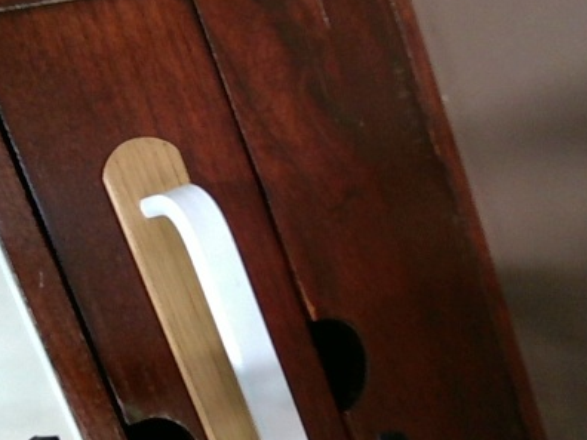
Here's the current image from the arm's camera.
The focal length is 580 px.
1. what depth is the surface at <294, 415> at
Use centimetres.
18.7 cm.
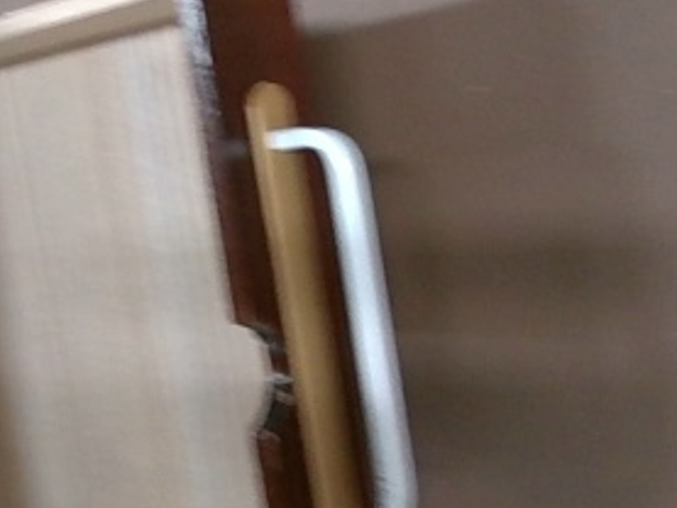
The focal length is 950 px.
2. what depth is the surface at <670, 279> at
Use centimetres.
46.2 cm.
